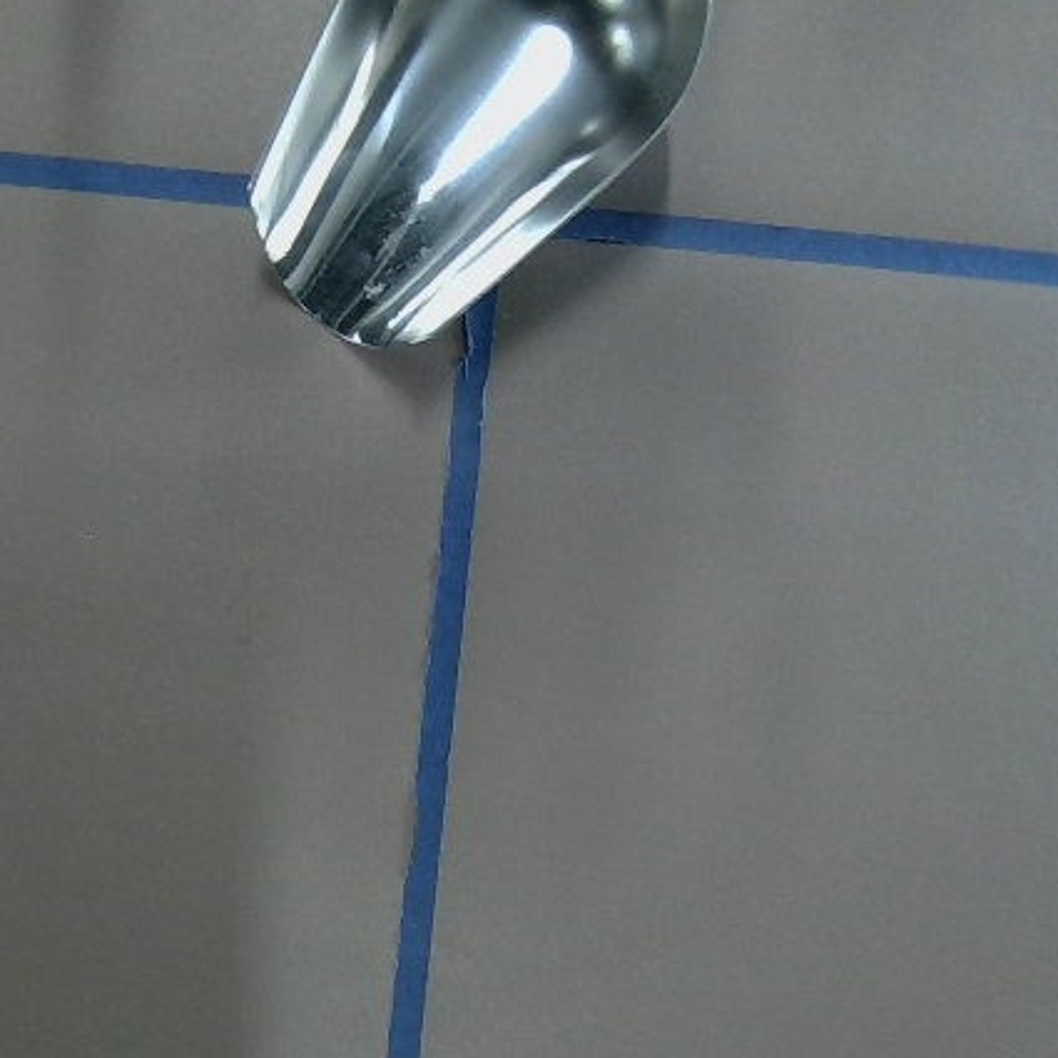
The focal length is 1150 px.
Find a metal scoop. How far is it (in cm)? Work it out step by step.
Pixel: (476, 135)
Edges: (257, 168), (626, 168)
Apparent size = 626 - 257 = 369 px
True size ≈ 10.8 cm
Distance = focal length · true size / apparent size = 1150 · 10.8 / 369 = 33.7 cm
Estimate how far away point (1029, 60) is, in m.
0.353
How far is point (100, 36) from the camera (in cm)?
35.6
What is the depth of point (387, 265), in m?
0.341
